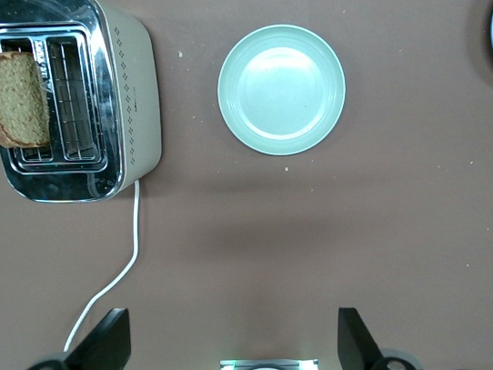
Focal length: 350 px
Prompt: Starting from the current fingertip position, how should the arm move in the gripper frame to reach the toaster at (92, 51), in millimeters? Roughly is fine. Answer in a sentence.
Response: My fingers reach the toaster once I move 175 mm to the left, 188 mm up and 244 mm forward.

